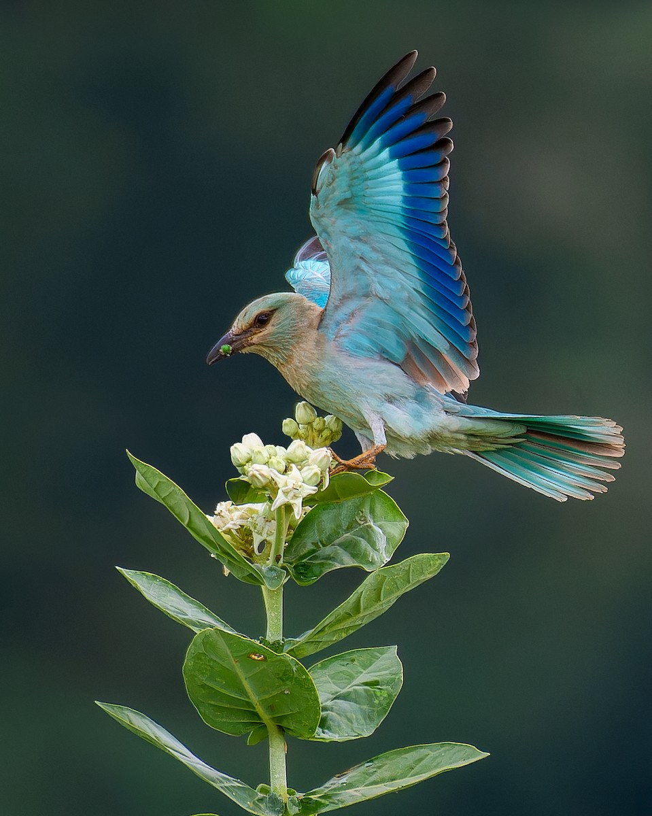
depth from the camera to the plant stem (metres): 0.813
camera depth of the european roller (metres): 1.079
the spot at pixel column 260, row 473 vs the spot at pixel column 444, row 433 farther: spot at pixel column 444, row 433
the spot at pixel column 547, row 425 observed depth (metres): 1.089
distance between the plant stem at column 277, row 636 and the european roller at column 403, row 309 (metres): 0.342
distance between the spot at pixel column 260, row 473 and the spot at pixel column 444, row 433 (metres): 0.310
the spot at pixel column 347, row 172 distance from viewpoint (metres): 1.030
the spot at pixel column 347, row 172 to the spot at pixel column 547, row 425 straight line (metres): 0.239
